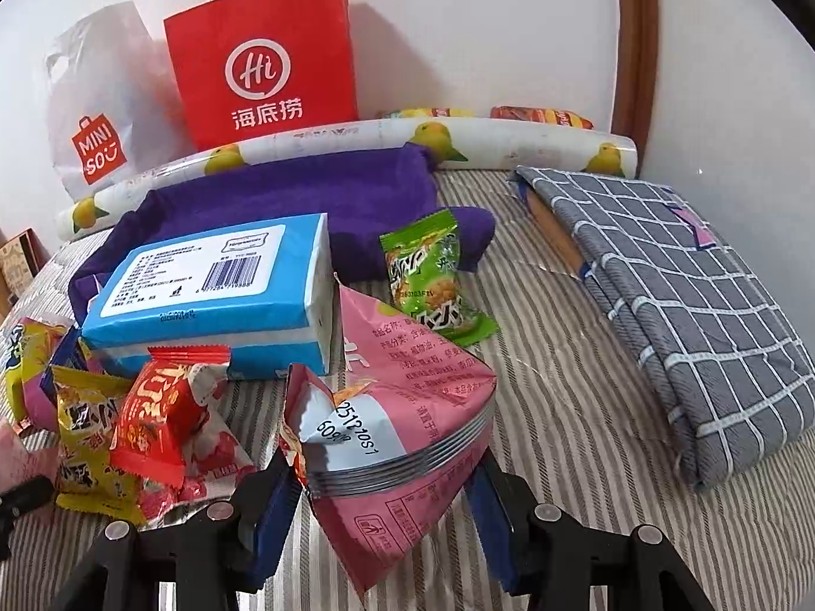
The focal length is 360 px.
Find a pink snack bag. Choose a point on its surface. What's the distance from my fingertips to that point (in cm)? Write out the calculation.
Where the fingertips would meet: at (387, 449), depth: about 12.9 cm
Pink snack bag: at (407, 420), depth: about 8.6 cm
Forward = object depth - fingertip depth = 8.6 - 12.9 = -4.3 cm
Right of the fingertips: about 0.4 cm
Down from the fingertips: about -1.9 cm
Total distance = sqrt(forward^2 + right^2 + down^2) = sqrt((-4.3)^2 + 0.4^2 + (-1.9)^2) = 4.7 cm
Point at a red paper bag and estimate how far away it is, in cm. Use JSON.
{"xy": [260, 67], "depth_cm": 31.8}
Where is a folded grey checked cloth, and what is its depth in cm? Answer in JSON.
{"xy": [689, 303], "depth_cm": 18.5}
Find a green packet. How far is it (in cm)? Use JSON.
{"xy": [430, 279], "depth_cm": 18.0}
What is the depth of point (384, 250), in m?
0.21
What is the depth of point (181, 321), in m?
0.16
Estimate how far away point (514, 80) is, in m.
0.43
